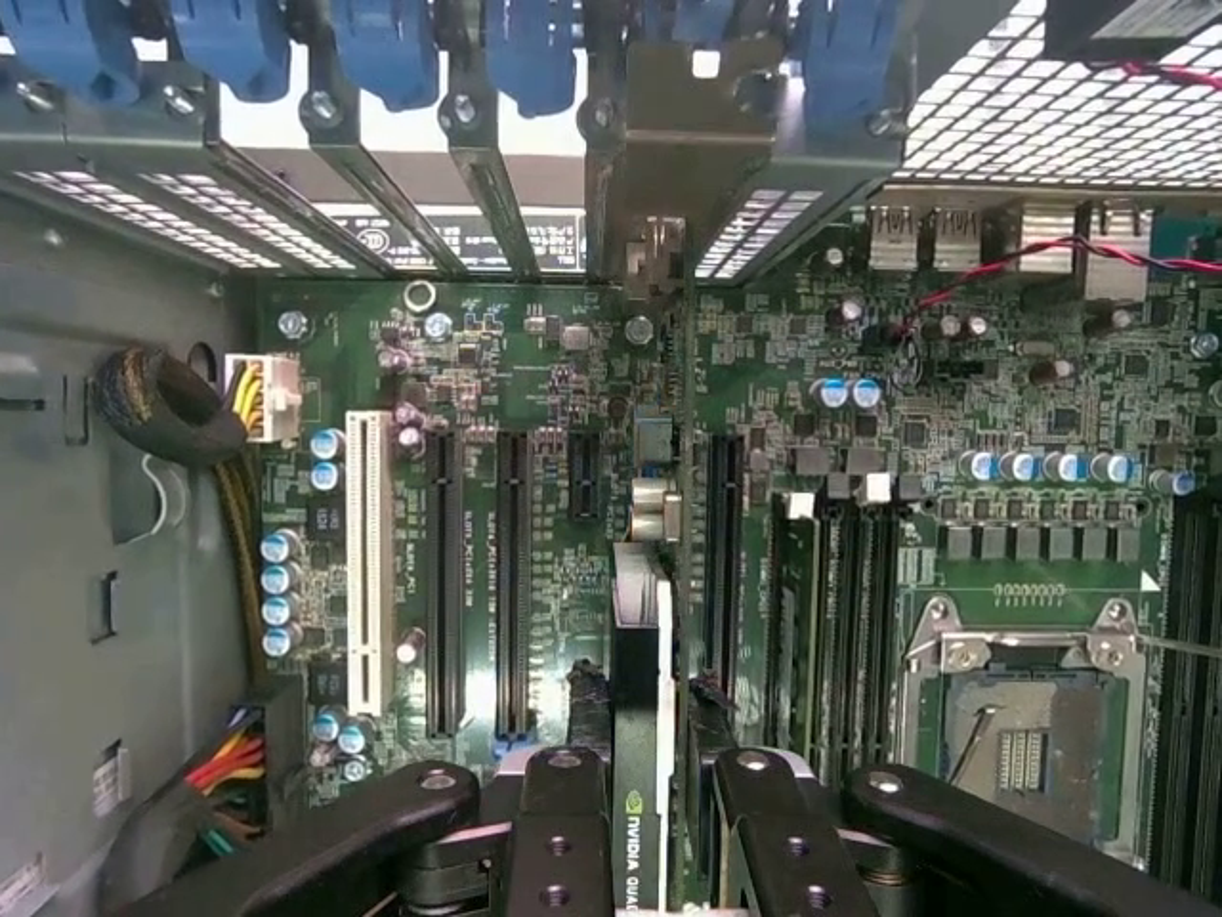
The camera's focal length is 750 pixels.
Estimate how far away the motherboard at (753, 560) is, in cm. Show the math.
Physical size: about 27.9 cm
Edges: (265, 567), (1204, 554)
Size in pixels = sqrt((1204 - 265)^2 + (567 - 554)^2) = 939 px
Distance = focal length * physical size / size in pixels = 750 * 27.9 / 939 = 22.3 cm
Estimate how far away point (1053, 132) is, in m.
0.15
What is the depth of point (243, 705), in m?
0.20
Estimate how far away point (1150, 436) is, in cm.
22.6
